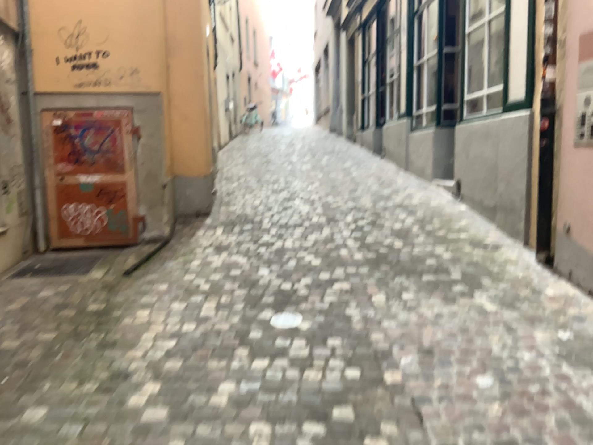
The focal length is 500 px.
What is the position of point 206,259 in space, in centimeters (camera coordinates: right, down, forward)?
(-72, 31, 420)

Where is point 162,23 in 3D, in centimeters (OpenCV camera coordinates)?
(-119, -184, 461)

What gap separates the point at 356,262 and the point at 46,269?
2516 mm

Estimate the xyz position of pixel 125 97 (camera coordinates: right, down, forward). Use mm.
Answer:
(-1564, -1177, 4695)

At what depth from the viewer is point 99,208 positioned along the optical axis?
188 inches

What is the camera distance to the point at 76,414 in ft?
7.06

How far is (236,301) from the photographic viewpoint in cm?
335

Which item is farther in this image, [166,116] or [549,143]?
[166,116]

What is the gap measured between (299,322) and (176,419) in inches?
43.6

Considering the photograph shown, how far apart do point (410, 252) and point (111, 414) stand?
2.88 metres

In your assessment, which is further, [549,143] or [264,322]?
[549,143]

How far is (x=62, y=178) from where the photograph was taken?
15.3ft

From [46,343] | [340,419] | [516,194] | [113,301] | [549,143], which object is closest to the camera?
[340,419]

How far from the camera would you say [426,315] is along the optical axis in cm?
315

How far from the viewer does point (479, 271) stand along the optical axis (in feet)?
12.7

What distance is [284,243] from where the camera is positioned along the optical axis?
461 cm

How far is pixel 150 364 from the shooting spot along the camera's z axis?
2555 mm

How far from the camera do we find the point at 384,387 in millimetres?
2400

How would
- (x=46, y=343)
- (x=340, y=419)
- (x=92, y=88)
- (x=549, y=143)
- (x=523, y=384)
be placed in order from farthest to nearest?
(x=92, y=88) → (x=549, y=143) → (x=46, y=343) → (x=523, y=384) → (x=340, y=419)

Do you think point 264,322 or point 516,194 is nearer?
point 264,322

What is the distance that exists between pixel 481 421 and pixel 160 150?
3.71 meters

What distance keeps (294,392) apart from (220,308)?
1.04 meters

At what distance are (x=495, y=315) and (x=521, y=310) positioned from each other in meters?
0.20
